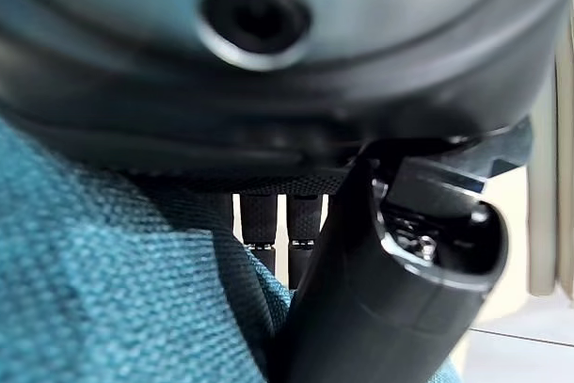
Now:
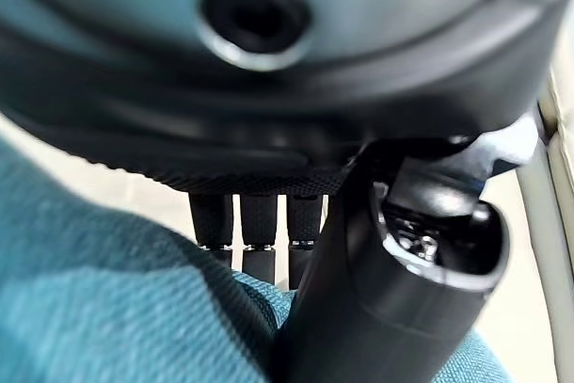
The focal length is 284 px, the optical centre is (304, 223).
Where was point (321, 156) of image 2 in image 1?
on the gripper
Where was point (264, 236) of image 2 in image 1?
on the gripper
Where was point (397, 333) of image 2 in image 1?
on the gripper
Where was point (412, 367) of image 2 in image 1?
on the gripper
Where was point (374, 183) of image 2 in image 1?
on the gripper
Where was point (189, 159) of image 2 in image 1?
on the gripper
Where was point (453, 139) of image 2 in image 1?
on the gripper
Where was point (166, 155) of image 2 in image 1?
on the gripper
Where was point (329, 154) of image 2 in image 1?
on the gripper
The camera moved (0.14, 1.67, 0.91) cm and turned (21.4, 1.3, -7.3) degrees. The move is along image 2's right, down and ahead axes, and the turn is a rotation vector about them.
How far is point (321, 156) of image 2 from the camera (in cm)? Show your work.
In image 1: it moves with the camera, so can't triangulate
Depth by eye ≈ 6.6 cm
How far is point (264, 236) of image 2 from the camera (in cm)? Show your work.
In image 1: it moves with the camera, so can't triangulate
Depth by eye ≈ 15.6 cm
